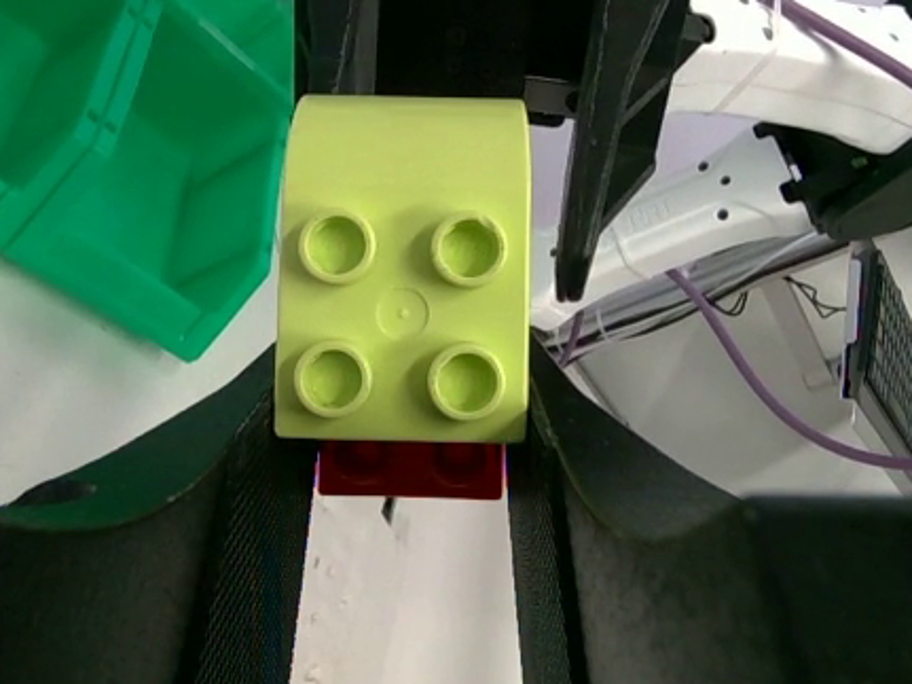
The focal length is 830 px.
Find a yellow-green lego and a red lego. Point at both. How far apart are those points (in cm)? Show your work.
Yellow-green lego: pixel (407, 263), depth: about 10.2 cm
Red lego: pixel (411, 469), depth: about 11.4 cm
Offset across the image: about 2.9 cm
Depth offset = 11.4 - 10.2 = 1.2 cm
Total distance = sqrt(offset across the image^2 + depth offset^2) = sqrt(2.9^2 + 1.2^2) = 3.1 cm
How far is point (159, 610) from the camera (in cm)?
6.5
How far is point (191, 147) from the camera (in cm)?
56.2
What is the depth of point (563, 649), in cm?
7.0
